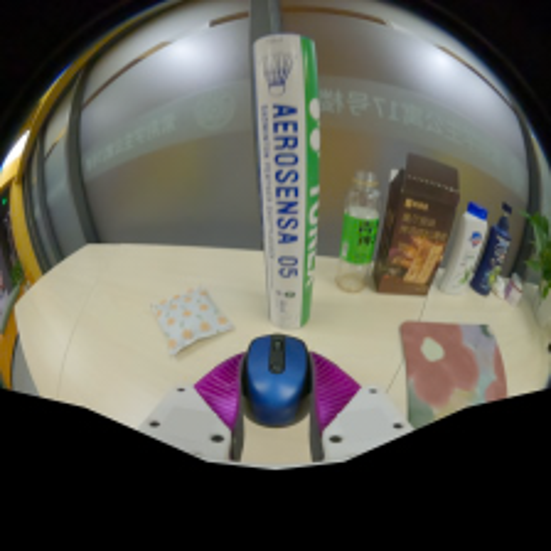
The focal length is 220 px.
Question: What's the spatial distance between the small white speckled packet at x=183, y=321 and the surface at x=384, y=202 in centimetres?
Answer: Approx. 51.4 cm.

Question: Let me know the depth of the surface at x=355, y=247. Measure in centimetres.
Answer: Approx. 32.8 cm.

Question: Locate a brown box and estimate the distance from the camera (centimetres).
Answer: x=424, y=227, 27.9 cm

